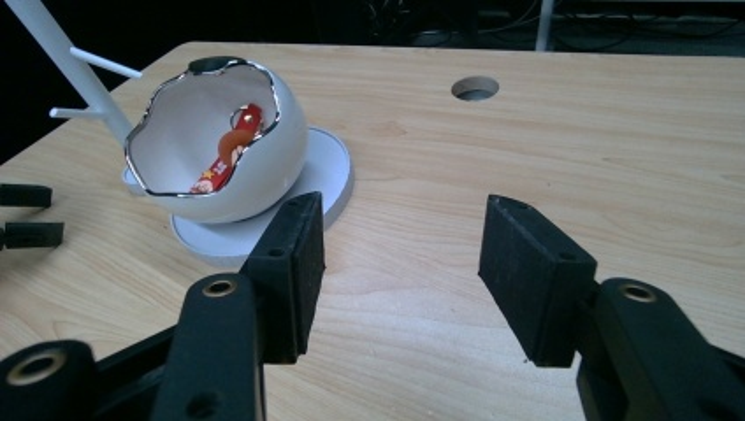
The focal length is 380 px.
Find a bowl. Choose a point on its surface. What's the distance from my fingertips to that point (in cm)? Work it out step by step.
Where the fingertips would meet: at (402, 232), depth ≈ 11.2 cm
Bowl: at (208, 104), depth ≈ 33.5 cm
Forward = object depth − fingertip depth = 33.5 − 11.2 = 22.3 cm
Right of the fingertips ≈ -15.3 cm
Down from the fingertips ≈ -10.0 cm
Distance = √(forward² + right² + down²) = √(22.3² + (-15.3)² + (-10.0)²) = 28.8 cm
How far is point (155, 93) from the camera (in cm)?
30.7
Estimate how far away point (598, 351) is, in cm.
6.8
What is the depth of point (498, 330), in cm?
22.8
